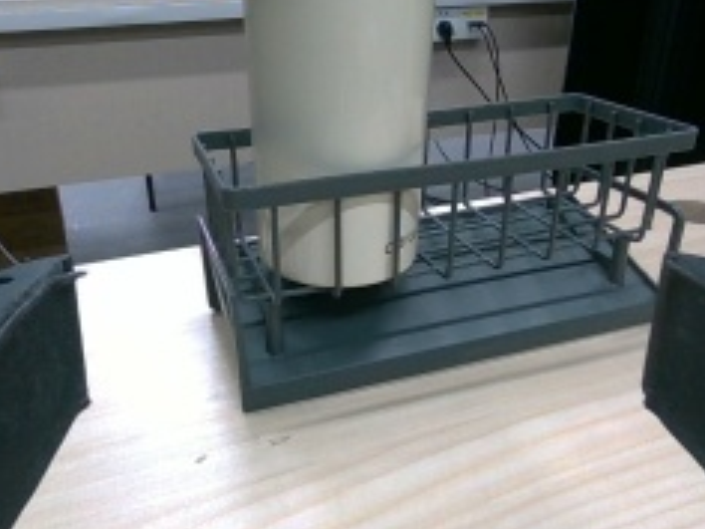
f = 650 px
From the camera, how far is the surface at (694, 10)? In cm, please. Return JSON.

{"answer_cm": 135.5}

Depth of the surface at (652, 446) from the viewer? In cm, please. Return JSON.

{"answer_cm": 27.3}

Please tell me the depth of the basket at (515, 309) as seen from the camera. In cm, please. Return JSON.

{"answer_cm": 33.7}

For this image, determine the depth of the tumbler at (339, 67). In cm, please. Return JSON.

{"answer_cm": 24.7}

Range to the surface at (294, 413)? In cm, please. Return JSON.

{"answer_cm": 28.7}

What's the distance from my viewpoint to the surface at (422, 106)? In cm, please. Return JSON.

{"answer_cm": 27.6}

Out of the surface at (359, 434) and the surface at (13, 183), which one is the farther away? Return JSON.

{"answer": "surface at (13, 183)"}

